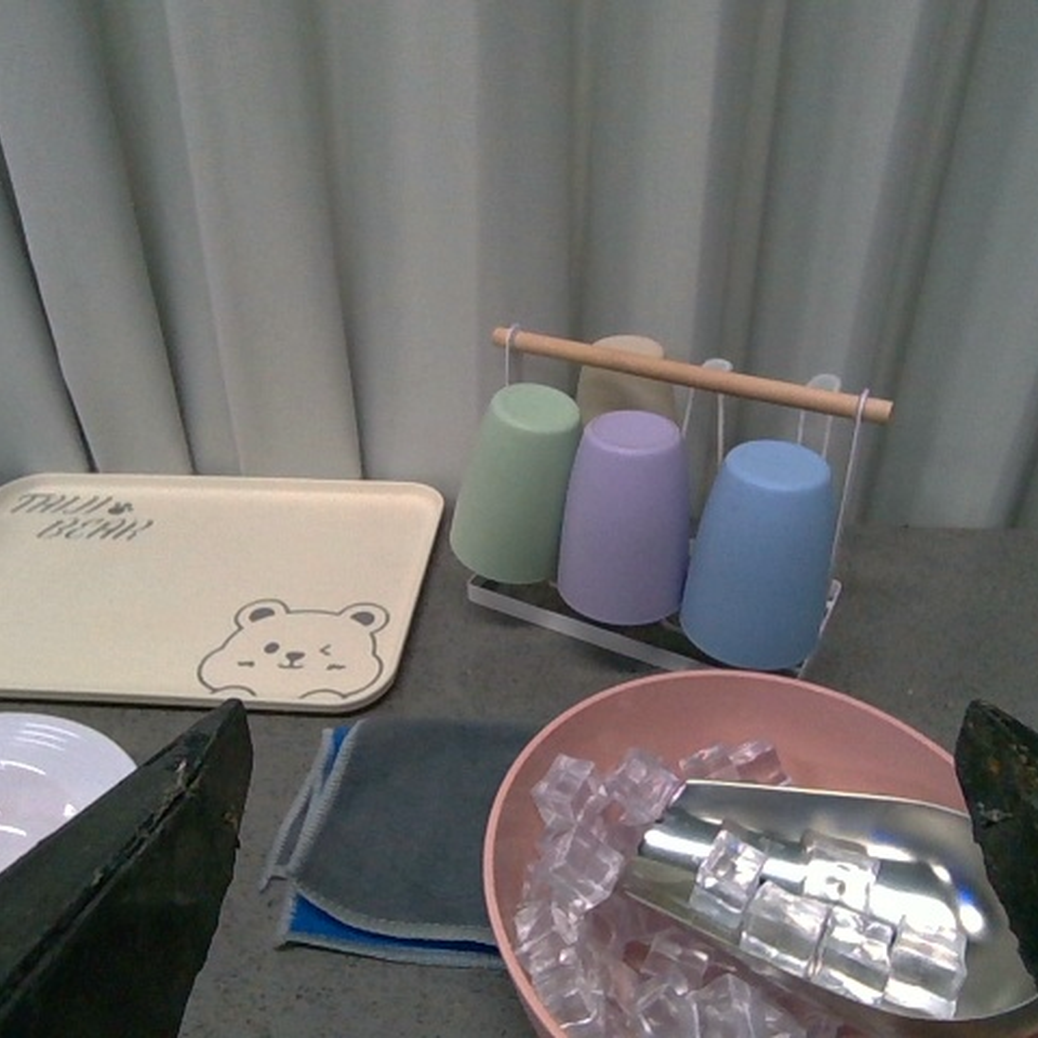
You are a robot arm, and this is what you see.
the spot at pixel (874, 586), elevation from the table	0 mm
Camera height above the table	352 mm
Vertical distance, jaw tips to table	282 mm
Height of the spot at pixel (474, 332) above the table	155 mm
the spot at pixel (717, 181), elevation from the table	261 mm
